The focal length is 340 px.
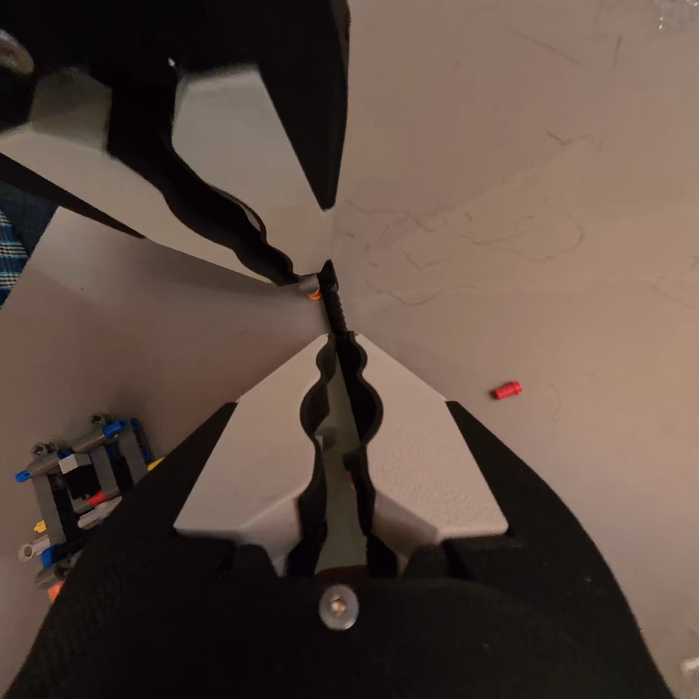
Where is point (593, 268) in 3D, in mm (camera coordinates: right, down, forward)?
(104, -33, 150)

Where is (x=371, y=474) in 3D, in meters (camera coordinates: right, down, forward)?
(0.005, 0.027, 0.073)

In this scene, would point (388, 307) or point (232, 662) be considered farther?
point (388, 307)

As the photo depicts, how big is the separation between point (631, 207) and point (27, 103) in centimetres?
20.1

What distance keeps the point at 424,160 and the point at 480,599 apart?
0.179 meters

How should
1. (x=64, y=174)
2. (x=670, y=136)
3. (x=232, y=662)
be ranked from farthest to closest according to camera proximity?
(x=670, y=136) > (x=64, y=174) > (x=232, y=662)

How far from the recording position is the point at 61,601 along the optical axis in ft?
0.164

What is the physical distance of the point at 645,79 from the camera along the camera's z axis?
162 millimetres

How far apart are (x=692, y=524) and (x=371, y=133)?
0.709 ft

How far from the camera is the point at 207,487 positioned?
0.069m

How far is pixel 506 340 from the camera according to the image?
0.493ft

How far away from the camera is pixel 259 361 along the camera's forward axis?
167 millimetres

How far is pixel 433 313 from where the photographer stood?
6.22 inches

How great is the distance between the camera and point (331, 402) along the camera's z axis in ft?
0.516

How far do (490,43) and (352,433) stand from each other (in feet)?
0.658

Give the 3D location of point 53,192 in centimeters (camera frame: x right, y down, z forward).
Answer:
(-7.5, -3.9, 8.8)

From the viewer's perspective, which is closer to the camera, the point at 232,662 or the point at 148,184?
the point at 232,662

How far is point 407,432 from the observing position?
0.276 ft

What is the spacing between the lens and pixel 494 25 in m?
0.181

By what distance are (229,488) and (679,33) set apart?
257mm

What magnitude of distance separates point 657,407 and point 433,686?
14.7 cm

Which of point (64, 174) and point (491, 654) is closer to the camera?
point (491, 654)

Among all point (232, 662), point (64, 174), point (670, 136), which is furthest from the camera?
point (670, 136)
